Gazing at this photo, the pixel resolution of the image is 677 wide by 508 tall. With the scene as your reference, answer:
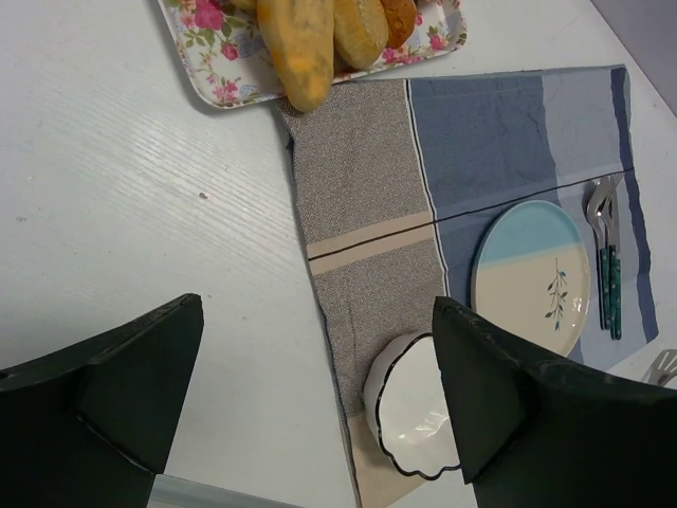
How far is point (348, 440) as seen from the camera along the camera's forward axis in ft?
1.278

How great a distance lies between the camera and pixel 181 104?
318mm

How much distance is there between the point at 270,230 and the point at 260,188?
0.116 feet

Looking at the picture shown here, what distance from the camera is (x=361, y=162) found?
0.387m

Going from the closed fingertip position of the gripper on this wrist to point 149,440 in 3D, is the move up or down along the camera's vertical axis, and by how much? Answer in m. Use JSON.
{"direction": "down", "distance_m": 0.031}

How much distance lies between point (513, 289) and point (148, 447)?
18.04 inches

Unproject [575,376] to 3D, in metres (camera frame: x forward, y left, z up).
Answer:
(0.077, -0.046, -0.022)

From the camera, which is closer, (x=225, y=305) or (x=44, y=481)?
(x=44, y=481)

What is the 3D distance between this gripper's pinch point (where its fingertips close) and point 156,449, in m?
0.067

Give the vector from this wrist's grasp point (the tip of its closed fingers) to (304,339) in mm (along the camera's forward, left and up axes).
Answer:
(219, 18, -55)

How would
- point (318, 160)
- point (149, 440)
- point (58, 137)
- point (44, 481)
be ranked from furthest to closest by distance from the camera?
point (318, 160) → point (58, 137) → point (149, 440) → point (44, 481)

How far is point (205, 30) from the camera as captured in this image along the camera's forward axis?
32.3 centimetres

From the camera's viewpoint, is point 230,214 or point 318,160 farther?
point 318,160

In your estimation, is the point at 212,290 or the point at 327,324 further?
the point at 327,324

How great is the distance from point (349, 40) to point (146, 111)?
17.0cm

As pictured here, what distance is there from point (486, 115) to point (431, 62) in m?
0.089

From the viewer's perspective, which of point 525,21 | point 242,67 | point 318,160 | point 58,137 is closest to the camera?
point 58,137

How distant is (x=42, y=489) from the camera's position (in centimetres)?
7.1

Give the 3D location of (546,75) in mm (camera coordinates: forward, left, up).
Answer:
(509, -267, 226)

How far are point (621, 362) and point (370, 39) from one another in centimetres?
57.4

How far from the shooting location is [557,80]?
51.9 cm

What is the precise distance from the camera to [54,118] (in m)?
0.281

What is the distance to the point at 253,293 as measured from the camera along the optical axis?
1.140 ft

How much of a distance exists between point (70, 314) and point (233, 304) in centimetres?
11.5

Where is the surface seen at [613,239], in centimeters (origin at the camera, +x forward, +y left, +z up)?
(57.7, -39.7, 2.6)

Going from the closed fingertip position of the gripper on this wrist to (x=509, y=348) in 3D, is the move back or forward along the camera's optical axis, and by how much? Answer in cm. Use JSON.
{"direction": "back", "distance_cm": 5.5}

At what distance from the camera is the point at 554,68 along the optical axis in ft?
1.701
